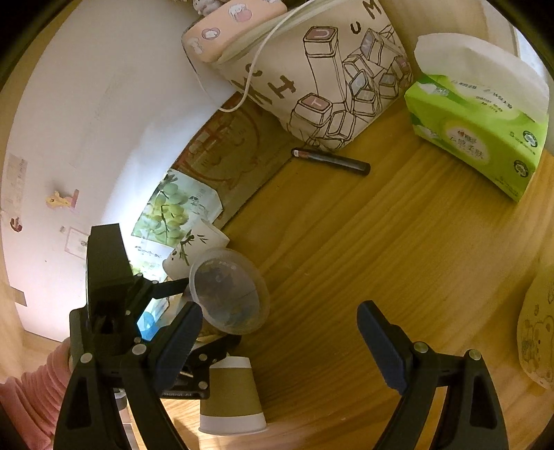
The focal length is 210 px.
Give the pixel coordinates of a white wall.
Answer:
(86, 121)

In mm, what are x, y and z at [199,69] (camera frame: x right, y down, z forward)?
(-109, -238, 201)

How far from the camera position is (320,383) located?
16.3cm

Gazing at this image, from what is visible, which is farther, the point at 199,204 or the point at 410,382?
the point at 199,204

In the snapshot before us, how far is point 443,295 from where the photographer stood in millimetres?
127

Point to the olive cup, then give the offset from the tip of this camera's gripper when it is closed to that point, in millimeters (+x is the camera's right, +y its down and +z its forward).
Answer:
(232, 397), offset (-44, 101, 23)

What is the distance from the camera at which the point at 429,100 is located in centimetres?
11.2

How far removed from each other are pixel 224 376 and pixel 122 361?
135 mm

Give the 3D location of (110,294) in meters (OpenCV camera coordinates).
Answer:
(-0.100, 0.029, 0.094)

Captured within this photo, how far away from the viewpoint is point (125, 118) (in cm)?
20.0

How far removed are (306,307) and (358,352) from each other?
67mm

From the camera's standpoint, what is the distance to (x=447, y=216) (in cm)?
14.0

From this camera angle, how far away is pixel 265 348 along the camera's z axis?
0.209 metres

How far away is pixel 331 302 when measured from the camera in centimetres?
18.5

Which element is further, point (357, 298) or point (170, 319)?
point (170, 319)

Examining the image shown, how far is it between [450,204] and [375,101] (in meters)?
0.145

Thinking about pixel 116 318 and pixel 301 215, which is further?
pixel 301 215

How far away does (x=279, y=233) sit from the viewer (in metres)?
0.248

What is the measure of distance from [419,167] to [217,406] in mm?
294
